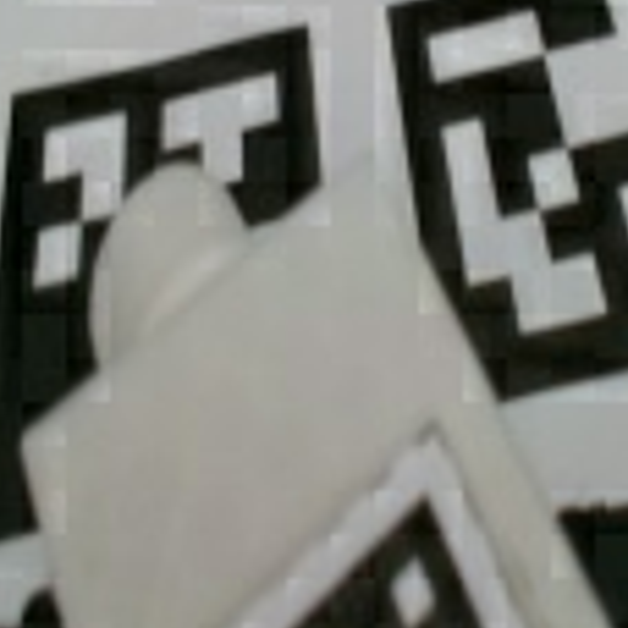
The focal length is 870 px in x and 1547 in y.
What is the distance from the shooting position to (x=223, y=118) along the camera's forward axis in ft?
0.450

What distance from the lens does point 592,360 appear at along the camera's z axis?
114mm

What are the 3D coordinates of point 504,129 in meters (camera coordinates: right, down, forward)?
(0.029, -0.016, 0.130)

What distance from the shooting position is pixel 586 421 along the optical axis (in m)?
0.110

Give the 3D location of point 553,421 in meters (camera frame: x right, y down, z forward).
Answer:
(0.031, 0.008, 0.111)

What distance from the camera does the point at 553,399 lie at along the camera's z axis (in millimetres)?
112

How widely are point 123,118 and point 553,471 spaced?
73 mm

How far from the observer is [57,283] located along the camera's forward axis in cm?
12.8

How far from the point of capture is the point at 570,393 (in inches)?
4.41

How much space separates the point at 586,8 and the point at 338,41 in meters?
0.041

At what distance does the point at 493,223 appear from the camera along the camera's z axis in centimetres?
12.4

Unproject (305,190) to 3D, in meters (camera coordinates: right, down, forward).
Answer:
(-0.001, -0.010, 0.130)

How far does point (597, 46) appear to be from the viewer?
5.29 inches

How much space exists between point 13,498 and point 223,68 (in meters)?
0.050

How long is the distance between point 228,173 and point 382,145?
2.3 cm

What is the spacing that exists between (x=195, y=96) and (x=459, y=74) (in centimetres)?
4.2

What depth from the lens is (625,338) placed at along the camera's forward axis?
0.114 metres
